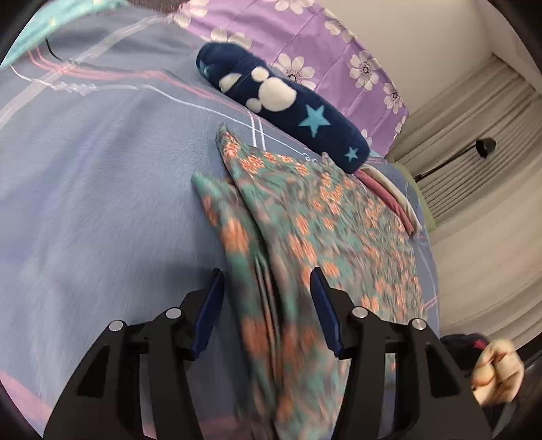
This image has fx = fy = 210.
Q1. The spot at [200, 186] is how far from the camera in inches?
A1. It's about 5.3 in away.

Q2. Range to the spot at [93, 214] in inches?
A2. It's 3.5 in away.

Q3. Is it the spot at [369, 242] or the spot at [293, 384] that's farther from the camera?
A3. That would be the spot at [369, 242].

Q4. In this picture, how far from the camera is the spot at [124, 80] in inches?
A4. Depth: 6.2 in.

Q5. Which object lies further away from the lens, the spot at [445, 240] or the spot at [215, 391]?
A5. The spot at [445, 240], by depth.

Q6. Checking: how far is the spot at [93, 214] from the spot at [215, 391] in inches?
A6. Looks like 4.7 in.

